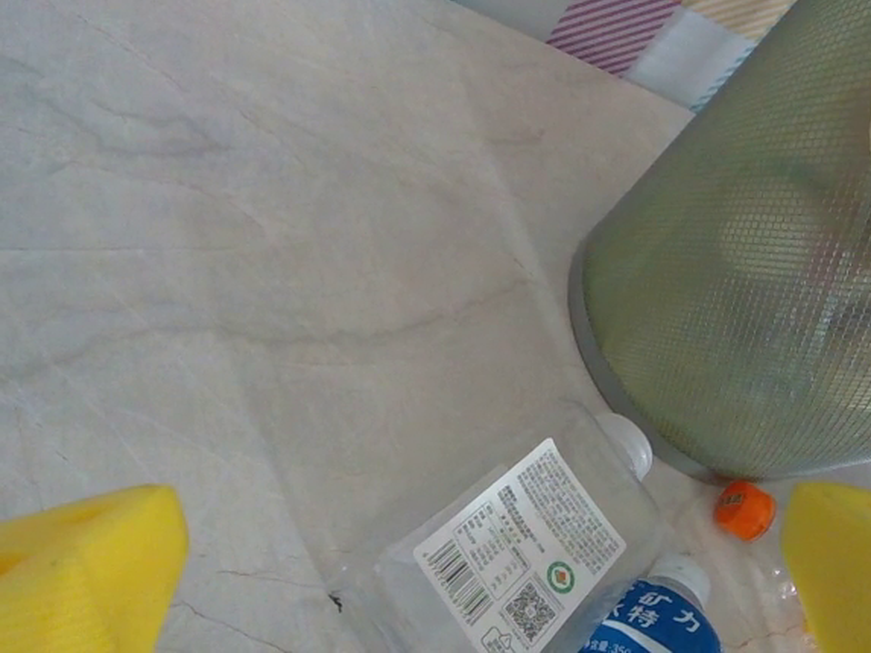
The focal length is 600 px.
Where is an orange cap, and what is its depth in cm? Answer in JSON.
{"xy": [745, 512], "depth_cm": 34.0}
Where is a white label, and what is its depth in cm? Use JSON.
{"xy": [514, 562], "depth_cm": 24.1}
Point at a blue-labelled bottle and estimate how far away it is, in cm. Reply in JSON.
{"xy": [657, 618], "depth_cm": 25.4}
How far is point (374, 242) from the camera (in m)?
0.351
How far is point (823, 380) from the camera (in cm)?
27.1
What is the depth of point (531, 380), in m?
0.352
